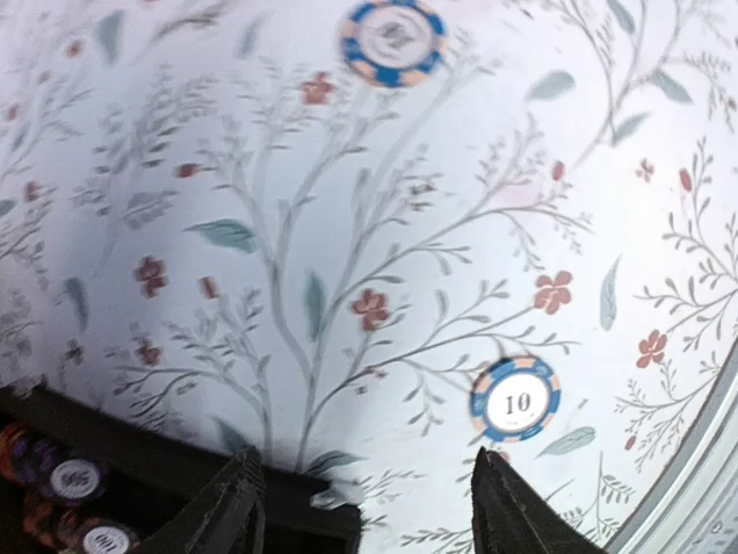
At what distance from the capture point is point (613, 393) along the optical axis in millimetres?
153

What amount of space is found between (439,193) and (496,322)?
5.5cm

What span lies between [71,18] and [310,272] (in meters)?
0.194

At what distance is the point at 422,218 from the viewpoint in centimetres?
14.6

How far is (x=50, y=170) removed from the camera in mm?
150

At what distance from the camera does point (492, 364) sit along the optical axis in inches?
6.03

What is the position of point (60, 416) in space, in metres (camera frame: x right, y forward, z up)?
(-0.154, 0.148, -0.070)

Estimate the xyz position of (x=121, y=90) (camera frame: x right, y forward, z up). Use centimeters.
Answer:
(-11.4, 14.3, 8.5)

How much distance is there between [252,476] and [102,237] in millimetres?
133

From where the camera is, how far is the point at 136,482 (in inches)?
6.34

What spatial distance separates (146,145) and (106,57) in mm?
58

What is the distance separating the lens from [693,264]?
143mm

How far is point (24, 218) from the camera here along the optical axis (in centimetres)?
15.4

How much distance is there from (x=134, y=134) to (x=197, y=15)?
0.060 meters

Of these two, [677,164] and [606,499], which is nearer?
[677,164]

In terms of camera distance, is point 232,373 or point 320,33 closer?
point 320,33

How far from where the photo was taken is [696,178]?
0.137 metres

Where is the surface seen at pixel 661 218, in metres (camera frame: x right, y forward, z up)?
(0.130, 0.141, 0.025)

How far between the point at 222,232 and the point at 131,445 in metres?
0.108

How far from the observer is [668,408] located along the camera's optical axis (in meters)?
0.153
